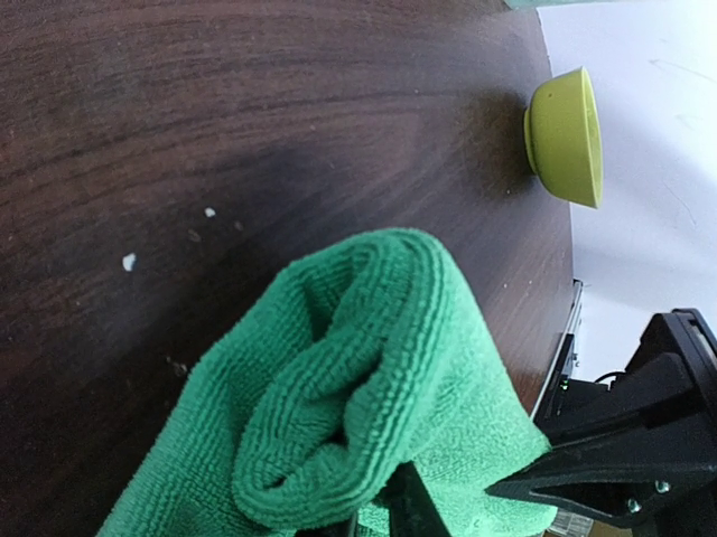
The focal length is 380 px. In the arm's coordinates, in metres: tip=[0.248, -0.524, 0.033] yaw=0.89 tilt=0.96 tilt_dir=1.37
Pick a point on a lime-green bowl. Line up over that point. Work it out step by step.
Lime-green bowl: at (564, 144)
Where the gripper would land: (312, 449)
Error right in the image ≈ 0.184 m
Error up in the image ≈ 0.140 m
Image right, in the arm's axes = (cos(yaw), sin(yaw)) = (cos(0.89), sin(0.89)) = (0.629, 0.777)
Image up, in the arm's axes = (-sin(yaw), cos(yaw)) = (-0.777, 0.629)
Move = error right * image right + error up * image up = 0.184 * (0.629, 0.777) + 0.140 * (-0.777, 0.629) = (0.007, 0.231) m
New position = tip + move = (0.248, -0.524) + (0.007, 0.231) = (0.255, -0.293) m
Distance to move = sqrt(0.007^2 + 0.231^2) = 0.231 m
Lined up to begin with (within 0.02 m)? 0.231 >= 0.02, so no
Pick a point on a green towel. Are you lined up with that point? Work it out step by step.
Green towel: at (366, 346)
Where the gripper would land: (312, 449)
Error right in the image ≈ -0.020 m (as if seen from straight overhead; perspective puts the point's pixel right of the landing spot)
Error up in the image ≈ 0.043 m
Image right, in the arm's axes = (cos(yaw), sin(yaw)) = (cos(0.89), sin(0.89)) = (0.629, 0.777)
Image up, in the arm's axes = (-sin(yaw), cos(yaw)) = (-0.777, 0.629)
Move = error right * image right + error up * image up = -0.020 * (0.629, 0.777) + 0.043 * (-0.777, 0.629) = (-0.046, 0.012) m
New position = tip + move = (0.248, -0.524) + (-0.046, 0.012) = (0.202, -0.512) m
Distance to move = sqrt((-0.046)^2 + 0.012^2) = 0.048 m
Lined up (within 0.02 m)? 0.048 >= 0.02, so no
